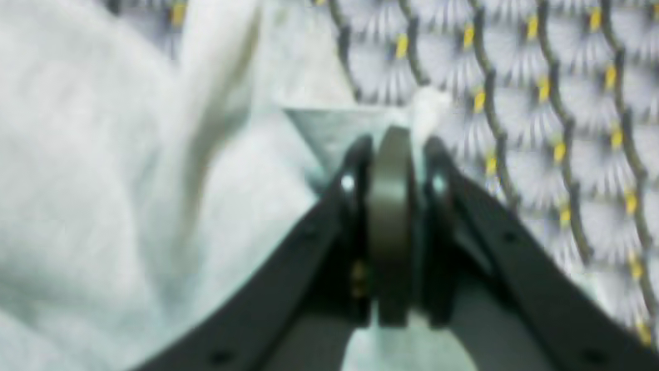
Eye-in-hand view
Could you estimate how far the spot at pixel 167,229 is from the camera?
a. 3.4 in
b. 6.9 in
b.
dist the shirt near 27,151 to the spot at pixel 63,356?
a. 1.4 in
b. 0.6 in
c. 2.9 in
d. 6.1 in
c.
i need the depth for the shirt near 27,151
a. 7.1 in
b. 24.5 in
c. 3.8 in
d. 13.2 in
a.
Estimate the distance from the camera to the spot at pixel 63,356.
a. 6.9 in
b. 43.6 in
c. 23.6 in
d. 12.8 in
a.
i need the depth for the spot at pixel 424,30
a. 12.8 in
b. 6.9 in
b.
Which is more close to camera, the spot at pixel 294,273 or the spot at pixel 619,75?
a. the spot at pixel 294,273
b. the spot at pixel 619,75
a.
